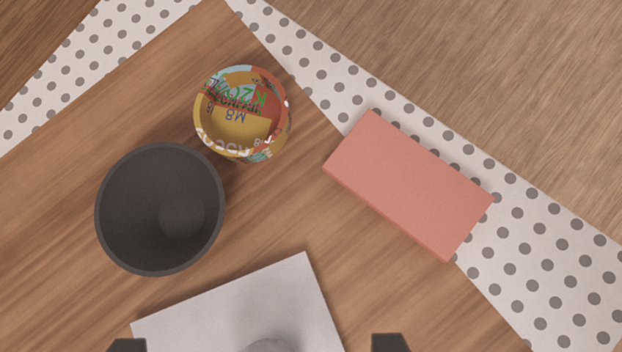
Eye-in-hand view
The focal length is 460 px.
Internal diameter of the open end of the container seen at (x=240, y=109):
6 centimetres
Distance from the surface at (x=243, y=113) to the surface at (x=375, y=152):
11 centimetres
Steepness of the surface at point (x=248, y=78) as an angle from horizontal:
86 deg
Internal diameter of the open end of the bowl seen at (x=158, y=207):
9 centimetres
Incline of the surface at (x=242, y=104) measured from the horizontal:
0 deg
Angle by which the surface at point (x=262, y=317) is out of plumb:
90 deg
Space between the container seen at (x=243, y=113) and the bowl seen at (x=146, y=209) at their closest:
1 centimetre
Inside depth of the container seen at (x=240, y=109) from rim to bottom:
2 centimetres
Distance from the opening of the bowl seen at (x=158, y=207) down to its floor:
4 centimetres
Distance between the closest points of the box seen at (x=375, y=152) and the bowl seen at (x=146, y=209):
8 centimetres
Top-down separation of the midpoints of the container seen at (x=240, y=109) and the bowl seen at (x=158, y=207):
9 centimetres
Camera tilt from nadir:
13 deg
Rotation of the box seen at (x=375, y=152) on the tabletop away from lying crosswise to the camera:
39 deg
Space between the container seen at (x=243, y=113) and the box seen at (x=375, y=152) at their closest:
4 centimetres
